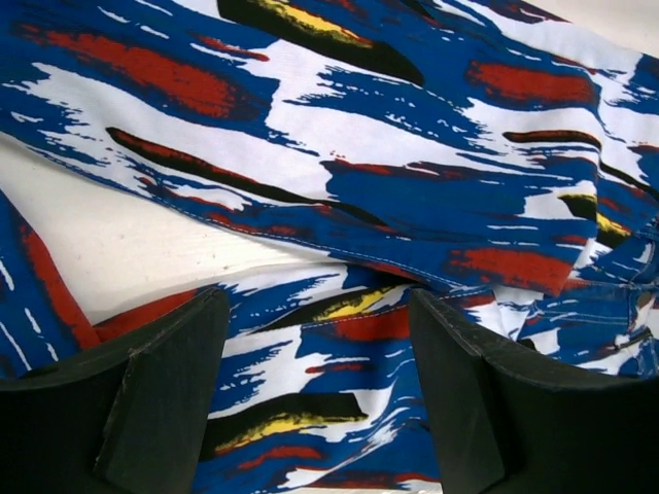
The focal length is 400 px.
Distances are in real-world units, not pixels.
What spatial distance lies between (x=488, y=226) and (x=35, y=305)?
0.958 ft

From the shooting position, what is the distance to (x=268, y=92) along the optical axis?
0.847ft

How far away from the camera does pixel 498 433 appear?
7.1cm

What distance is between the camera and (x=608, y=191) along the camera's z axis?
0.336 metres

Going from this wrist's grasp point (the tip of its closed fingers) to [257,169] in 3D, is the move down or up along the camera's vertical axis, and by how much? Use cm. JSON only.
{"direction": "up", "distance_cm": 7.1}

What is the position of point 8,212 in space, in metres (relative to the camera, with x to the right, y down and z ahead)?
(-0.177, -0.022, 0.218)

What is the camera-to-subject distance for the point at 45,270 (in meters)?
0.221

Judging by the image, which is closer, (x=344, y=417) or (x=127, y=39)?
(x=127, y=39)

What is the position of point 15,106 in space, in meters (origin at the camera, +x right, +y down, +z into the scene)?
(-0.169, -0.078, 0.213)

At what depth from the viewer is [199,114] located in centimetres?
24.5

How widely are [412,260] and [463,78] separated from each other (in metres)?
0.149

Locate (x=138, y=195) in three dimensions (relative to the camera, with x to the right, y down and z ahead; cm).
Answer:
(-11.8, -3.5, 24.4)

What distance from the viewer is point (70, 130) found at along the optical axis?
225 millimetres

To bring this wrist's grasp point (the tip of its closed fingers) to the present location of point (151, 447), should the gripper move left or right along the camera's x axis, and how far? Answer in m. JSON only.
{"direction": "left", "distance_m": 0.033}

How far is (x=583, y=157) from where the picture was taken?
311 millimetres

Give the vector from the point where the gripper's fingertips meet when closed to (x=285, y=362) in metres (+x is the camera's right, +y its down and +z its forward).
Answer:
(-0.026, 0.058, 0.123)

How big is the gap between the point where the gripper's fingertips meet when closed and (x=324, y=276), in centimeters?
13.9

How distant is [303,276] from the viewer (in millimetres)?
284

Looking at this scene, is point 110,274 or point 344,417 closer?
point 110,274

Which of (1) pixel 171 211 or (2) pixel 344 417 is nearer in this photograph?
(1) pixel 171 211

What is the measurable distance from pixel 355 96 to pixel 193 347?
222mm

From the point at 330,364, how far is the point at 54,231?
19.1 cm

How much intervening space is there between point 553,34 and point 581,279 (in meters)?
0.215

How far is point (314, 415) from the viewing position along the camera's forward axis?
0.914ft

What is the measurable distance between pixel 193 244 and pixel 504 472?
226 mm
